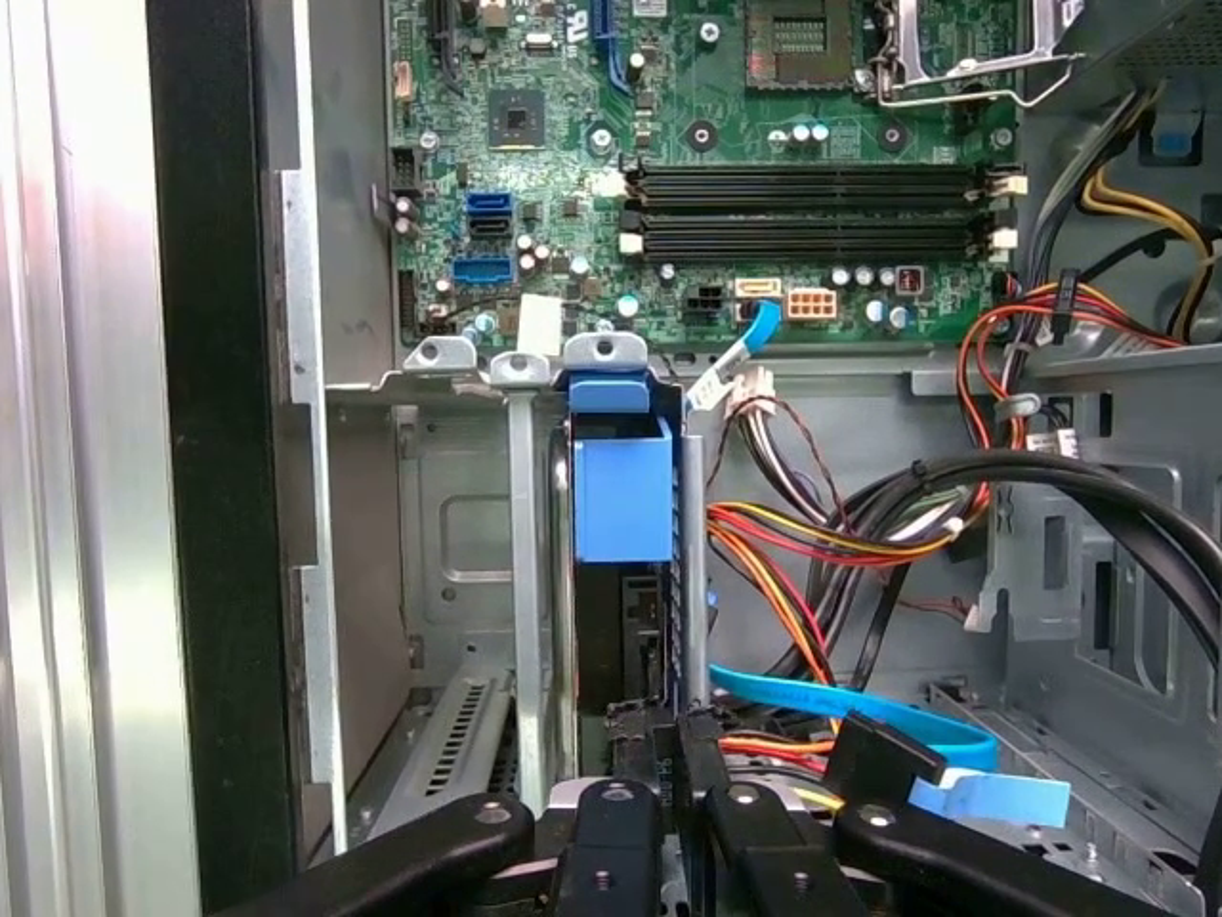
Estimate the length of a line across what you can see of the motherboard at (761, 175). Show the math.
Actual size ≈ 23.5 cm
Opposite edges: (392, 175), (1012, 175)
Apparent size = 1012 - 392 = 620 px
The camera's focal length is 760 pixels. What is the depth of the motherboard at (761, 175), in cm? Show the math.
Depth = focal length × actual size / apparent size = 760 × 23.5 / 620 = 28.8 cm
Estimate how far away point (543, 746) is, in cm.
16.8
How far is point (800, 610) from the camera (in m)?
0.253
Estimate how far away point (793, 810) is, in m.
0.105
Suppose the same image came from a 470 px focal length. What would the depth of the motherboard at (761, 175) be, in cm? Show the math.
Depth = focal length × actual size / apparent size = 470 × 23.5 / 620 = 17.8 cm
